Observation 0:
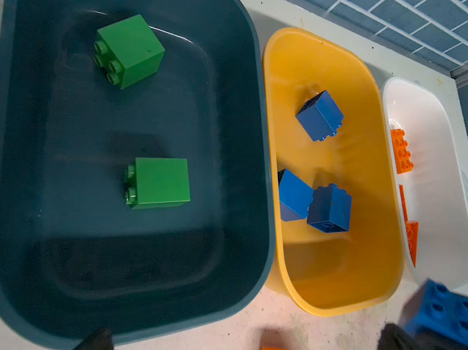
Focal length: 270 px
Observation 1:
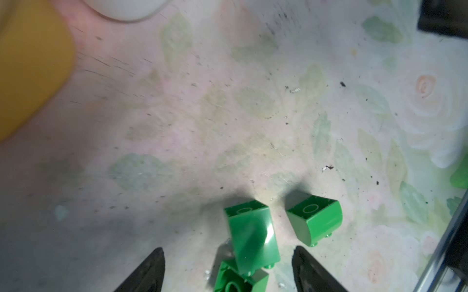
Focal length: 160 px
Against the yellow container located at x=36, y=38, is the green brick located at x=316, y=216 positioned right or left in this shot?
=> Right.
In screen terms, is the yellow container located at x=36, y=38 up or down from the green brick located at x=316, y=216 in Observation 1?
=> Up.
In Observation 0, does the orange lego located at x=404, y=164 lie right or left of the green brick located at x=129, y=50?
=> Right.
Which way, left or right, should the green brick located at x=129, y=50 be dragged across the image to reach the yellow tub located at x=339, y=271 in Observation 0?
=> Right.
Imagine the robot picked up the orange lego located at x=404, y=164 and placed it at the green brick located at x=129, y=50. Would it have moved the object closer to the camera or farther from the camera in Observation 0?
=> Closer.
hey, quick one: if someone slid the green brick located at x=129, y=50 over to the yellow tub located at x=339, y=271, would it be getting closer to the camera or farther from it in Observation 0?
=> Farther.
